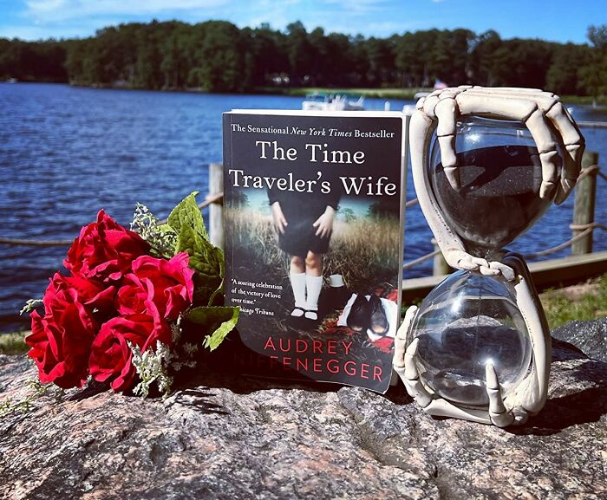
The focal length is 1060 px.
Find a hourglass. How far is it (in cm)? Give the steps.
Position in the image: (472, 232)
Edge pixels: (469, 419), (498, 89)
Size in the image = sqrt((498 - 469)^2 + (419 - 89)^2) = 331 px
True size: about 23.8 cm
Distance = focal length * true size / size in the image = 1060 * 23.8 / 331 = 76.2 cm
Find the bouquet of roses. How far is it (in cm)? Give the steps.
Position in the image: (132, 303)
Edge pixels: (38, 373), (212, 244)
Size in the image = sqrt((212 - 38)^2 + (373 - 244)^2) = 217 px
True size: about 16.6 cm
Distance = focal length * true size / size in the image = 1060 * 16.6 / 217 = 81.1 cm
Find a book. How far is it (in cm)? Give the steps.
Position in the image: (315, 240)
Edge pixels: (307, 113), (323, 380)
Size in the image = sqrt((323 - 307)^2 + (380 - 113)^2) = 267 px
True size: about 20.8 cm
Distance = focal length * true size / size in the image = 1060 * 20.8 / 267 = 82.6 cm
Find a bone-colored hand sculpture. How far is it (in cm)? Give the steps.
Position in the image: (456, 253)
Edge pixels: (477, 419), (498, 89)
Size in the image = sqrt((498 - 477)^2 + (419 - 89)^2) = 331 px
True size: about 23.6 cm
Distance = focal length * true size / size in the image = 1060 * 23.6 / 331 = 75.6 cm
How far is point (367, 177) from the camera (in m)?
0.796
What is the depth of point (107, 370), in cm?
80.5
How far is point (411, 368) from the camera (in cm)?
78.7
